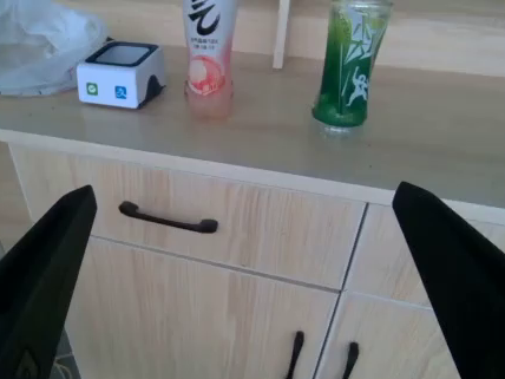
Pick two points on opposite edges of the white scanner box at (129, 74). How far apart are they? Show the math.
Physical size ≈ 13.0 cm
Opposite edges: (77, 74), (164, 74)
Size in pixels = 164 - 77 = 87 px
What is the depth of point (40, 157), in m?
0.502
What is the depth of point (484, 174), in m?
0.431
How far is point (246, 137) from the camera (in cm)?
49.1
